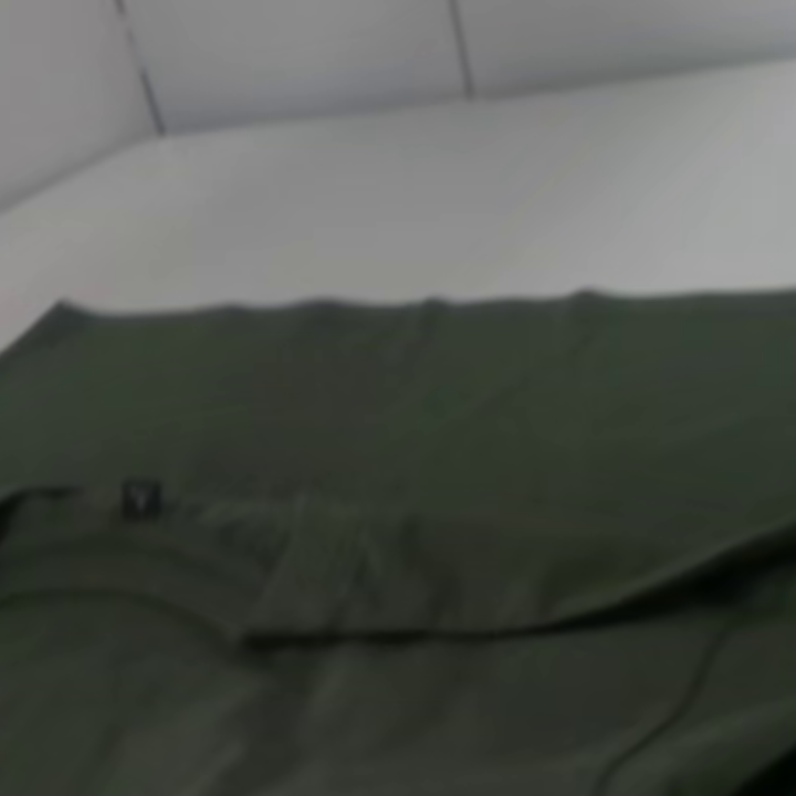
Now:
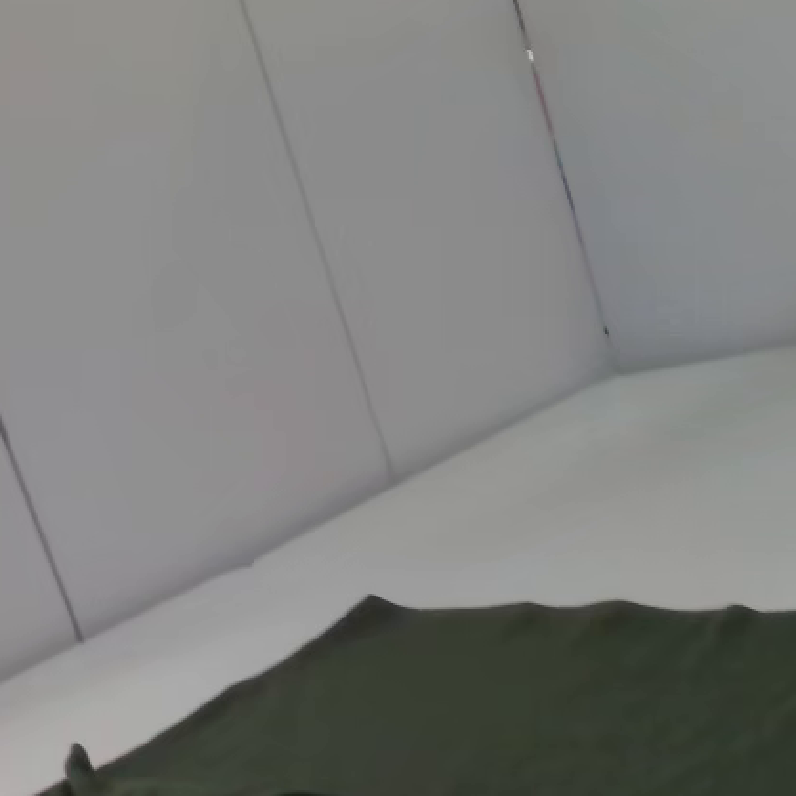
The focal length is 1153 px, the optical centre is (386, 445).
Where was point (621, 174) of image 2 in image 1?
out of view
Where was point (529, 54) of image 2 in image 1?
out of view
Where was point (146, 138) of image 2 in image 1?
out of view
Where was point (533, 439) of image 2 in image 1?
[44, 220]
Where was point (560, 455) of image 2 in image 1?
[64, 247]
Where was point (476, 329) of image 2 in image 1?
out of view
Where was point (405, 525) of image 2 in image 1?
out of view
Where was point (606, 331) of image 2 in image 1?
[146, 76]
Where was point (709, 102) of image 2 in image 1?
out of view
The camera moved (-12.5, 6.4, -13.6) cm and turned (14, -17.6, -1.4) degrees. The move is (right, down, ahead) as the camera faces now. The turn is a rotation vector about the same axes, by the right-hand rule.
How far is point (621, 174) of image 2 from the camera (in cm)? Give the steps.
Match in image 1: out of view, so can't triangulate
Estimated depth ≈ 131.6 cm
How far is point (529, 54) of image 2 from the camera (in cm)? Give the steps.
Match in image 1: out of view, so can't triangulate
Estimated depth ≈ 135.1 cm
